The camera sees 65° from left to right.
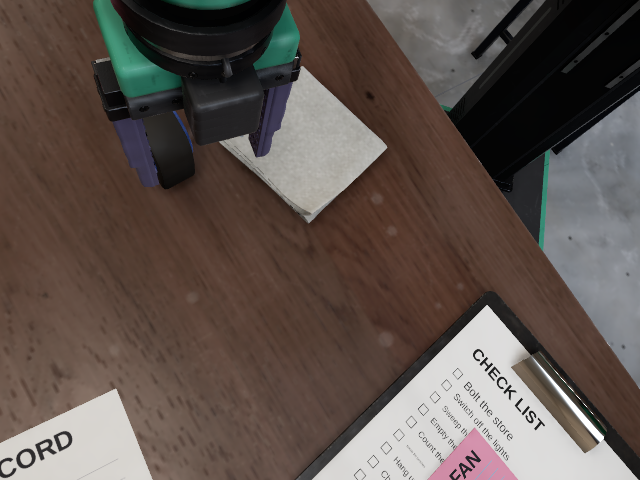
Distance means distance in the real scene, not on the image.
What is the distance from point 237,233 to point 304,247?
6.2 cm

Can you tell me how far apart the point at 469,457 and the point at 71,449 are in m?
0.322

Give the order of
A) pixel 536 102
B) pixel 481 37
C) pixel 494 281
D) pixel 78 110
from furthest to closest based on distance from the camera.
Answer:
pixel 481 37
pixel 536 102
pixel 494 281
pixel 78 110

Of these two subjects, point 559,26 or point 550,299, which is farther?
point 559,26

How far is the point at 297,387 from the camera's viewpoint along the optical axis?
1.386ft

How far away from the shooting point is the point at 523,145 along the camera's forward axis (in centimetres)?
95.0

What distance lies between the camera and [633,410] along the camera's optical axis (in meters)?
0.482

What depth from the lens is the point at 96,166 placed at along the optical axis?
0.440 m

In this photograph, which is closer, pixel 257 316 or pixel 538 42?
pixel 257 316

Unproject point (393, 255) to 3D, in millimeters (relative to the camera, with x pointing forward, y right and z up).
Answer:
(476, 70, -15)

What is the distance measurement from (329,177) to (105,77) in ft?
0.893

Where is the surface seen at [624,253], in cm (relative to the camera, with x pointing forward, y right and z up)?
(142.6, 87.2, -3.9)

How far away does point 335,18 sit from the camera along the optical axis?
541 millimetres

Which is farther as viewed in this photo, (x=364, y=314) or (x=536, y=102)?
(x=536, y=102)

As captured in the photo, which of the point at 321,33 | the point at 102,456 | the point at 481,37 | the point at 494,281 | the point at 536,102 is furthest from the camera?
the point at 481,37

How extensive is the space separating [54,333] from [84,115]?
19.5 centimetres

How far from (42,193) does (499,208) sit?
1.417 ft

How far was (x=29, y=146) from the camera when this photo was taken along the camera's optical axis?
43.3 cm

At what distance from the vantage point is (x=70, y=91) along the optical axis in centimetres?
45.5

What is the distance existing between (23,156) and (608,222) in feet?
4.896

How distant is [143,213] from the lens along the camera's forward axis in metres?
0.437

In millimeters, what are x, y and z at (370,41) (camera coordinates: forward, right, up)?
(542, 55, 216)

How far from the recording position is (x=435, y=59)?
1482 millimetres
